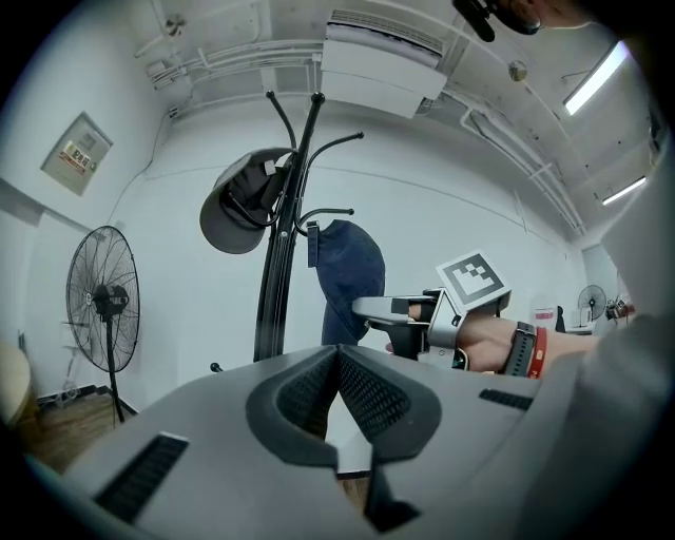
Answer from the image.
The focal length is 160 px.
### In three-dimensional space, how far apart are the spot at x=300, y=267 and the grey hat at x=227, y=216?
A string stretched from the spot at x=300, y=267 to the grey hat at x=227, y=216 would measure 64.4 cm.

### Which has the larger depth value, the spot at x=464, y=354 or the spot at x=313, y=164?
Measured from the camera, the farther of the spot at x=464, y=354 and the spot at x=313, y=164 is the spot at x=313, y=164.

